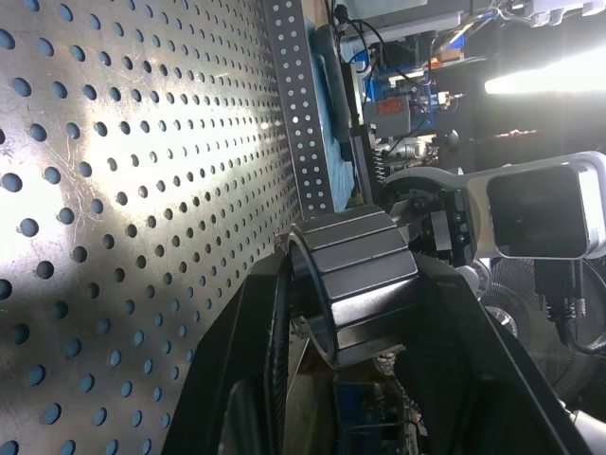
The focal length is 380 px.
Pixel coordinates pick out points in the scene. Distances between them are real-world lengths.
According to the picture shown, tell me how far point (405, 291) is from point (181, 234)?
0.150 meters

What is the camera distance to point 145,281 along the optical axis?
6.63 inches

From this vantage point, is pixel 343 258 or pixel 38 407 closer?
pixel 343 258

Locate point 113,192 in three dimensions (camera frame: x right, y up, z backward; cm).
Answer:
(-8.1, 1.6, -15.7)

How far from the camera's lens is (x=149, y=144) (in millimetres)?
183

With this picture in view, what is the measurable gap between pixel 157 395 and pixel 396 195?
15.5 cm

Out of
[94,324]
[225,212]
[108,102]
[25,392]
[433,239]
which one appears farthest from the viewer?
[225,212]

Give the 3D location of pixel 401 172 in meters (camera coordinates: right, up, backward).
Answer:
(0.055, 0.033, -0.210)

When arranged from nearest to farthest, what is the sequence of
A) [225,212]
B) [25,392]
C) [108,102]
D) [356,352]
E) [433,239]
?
[356,352] < [25,392] < [108,102] < [433,239] < [225,212]

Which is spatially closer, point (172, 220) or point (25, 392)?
point (25, 392)

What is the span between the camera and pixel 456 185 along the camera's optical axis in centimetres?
19.2

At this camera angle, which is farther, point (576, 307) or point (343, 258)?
point (576, 307)

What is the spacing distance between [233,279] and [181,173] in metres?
0.082

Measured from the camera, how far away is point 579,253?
16.0 cm

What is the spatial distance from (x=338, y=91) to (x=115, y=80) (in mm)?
571

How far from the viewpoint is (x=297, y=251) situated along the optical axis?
0.091 m

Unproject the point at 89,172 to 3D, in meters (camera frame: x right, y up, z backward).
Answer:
(-0.085, 0.023, -0.145)

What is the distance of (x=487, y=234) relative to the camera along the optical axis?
0.189m

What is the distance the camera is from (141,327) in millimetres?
162

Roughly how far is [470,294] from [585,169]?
0.435ft

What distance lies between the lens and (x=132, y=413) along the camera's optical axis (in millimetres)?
150

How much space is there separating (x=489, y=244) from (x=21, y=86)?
209 millimetres

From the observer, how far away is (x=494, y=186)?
0.183 metres
